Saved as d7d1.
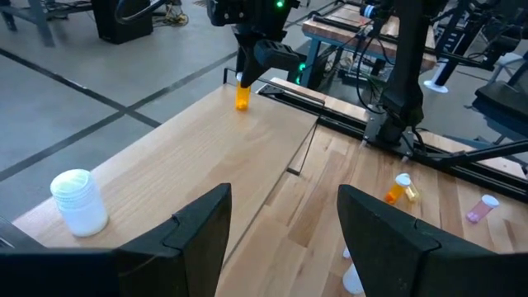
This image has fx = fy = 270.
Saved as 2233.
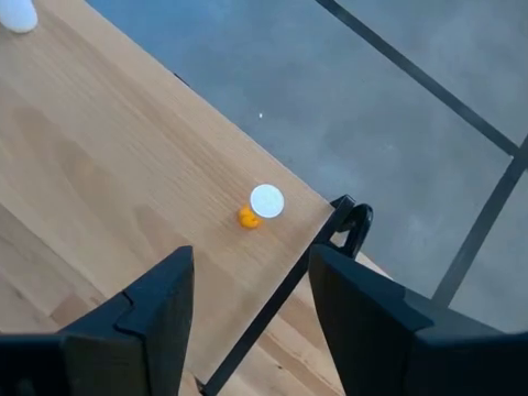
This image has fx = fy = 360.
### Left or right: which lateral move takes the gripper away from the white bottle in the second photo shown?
Right.

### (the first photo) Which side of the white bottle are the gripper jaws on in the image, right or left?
Right.

